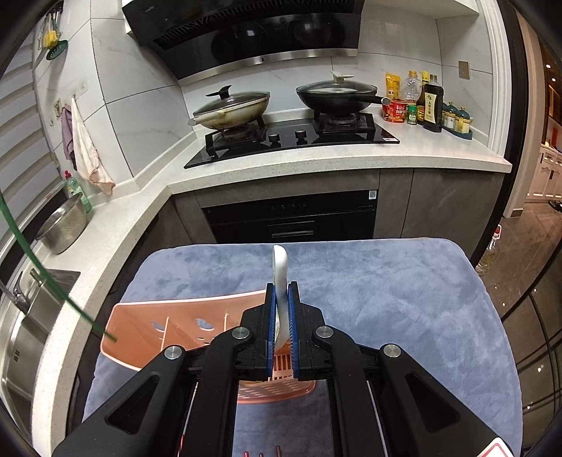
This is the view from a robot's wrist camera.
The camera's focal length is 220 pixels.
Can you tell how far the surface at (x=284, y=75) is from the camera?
It's about 85.4 centimeters away.

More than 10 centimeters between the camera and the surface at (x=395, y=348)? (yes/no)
No.

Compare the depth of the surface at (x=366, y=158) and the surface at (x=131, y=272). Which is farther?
My answer is the surface at (x=366, y=158).

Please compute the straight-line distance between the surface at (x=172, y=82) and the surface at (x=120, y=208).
Close to 71.1 centimeters.

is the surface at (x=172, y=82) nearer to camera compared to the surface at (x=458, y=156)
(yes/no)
No.

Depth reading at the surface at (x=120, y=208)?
Roughly 58.1 centimeters.

